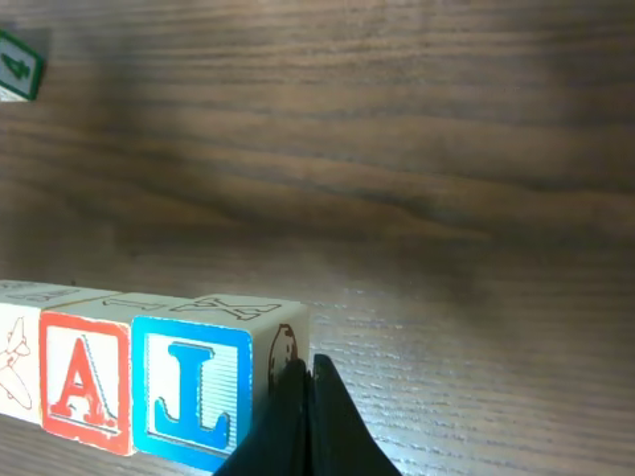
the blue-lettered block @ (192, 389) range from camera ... 3.3 inches
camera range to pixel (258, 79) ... 8.1 inches
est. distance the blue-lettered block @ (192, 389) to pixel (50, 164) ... 7.9 inches
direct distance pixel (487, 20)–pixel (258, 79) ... 4.1 inches
